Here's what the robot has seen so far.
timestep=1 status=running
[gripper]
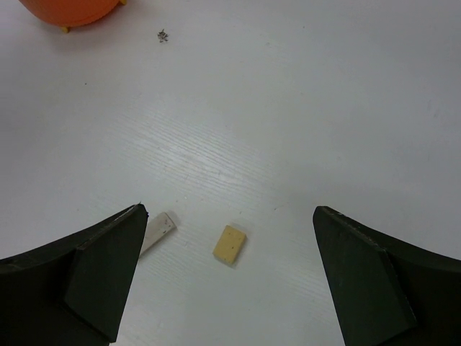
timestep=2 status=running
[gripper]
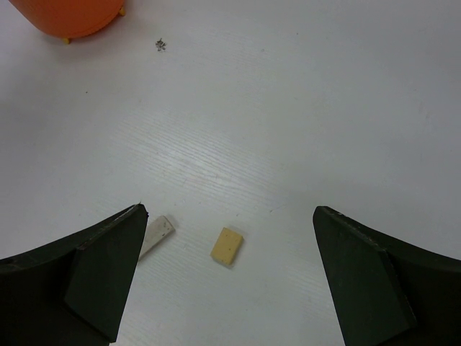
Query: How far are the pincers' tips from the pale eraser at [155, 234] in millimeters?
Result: ~168 mm
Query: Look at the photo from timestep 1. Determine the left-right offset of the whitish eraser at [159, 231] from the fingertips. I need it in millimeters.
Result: left: 70 mm
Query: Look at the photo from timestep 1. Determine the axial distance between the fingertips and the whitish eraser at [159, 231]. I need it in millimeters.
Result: ~60 mm
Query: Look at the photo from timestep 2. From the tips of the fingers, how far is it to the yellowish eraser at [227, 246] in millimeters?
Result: ~144 mm
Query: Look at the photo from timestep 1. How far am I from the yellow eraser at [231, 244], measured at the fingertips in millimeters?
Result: ~136 mm
